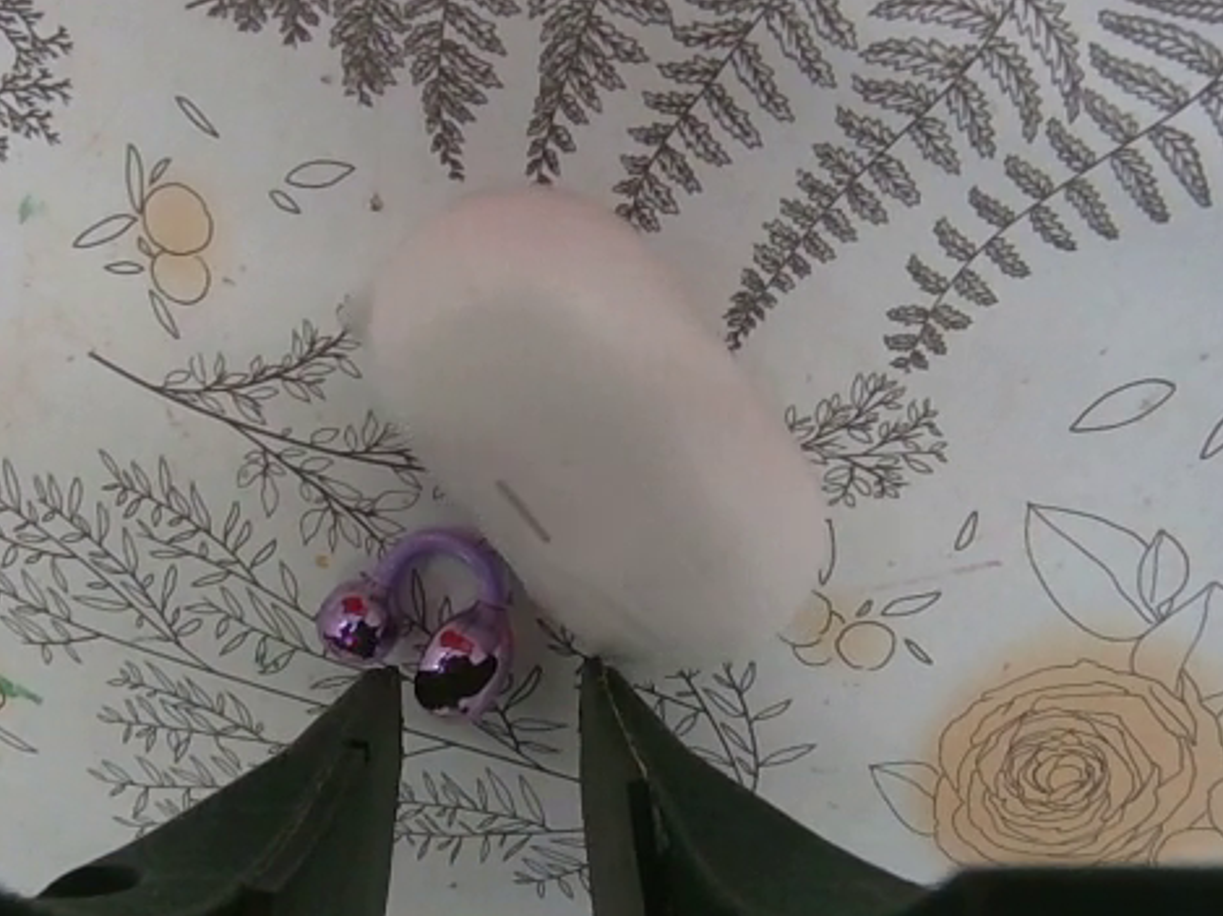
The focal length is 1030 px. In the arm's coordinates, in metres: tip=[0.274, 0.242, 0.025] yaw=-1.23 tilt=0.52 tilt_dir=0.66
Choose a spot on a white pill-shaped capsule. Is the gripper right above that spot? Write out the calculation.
White pill-shaped capsule: pixel (559, 384)
Spot straight below the gripper: (489, 691)
Error right in the picture: about 0.009 m
Error up in the picture: about 0.046 m
Picture right, in the arm's axes = (cos(yaw), sin(yaw)) = (cos(-1.23), sin(-1.23)) = (0.334, -0.942)
Picture up, in the arm's axes = (-sin(yaw), cos(yaw)) = (0.942, 0.334)
Move = error right * picture right + error up * picture up = 0.009 * (0.334, -0.942) + 0.046 * (0.942, 0.334) = (0.046, 0.007) m
New position = tip + move = (0.274, 0.242) + (0.046, 0.007) = (0.320, 0.249) m
Length of the move = sqrt(0.046^2 + 0.007^2) = 0.047 m
Lined up (within 0.02 m)? 0.047 >= 0.02, so no
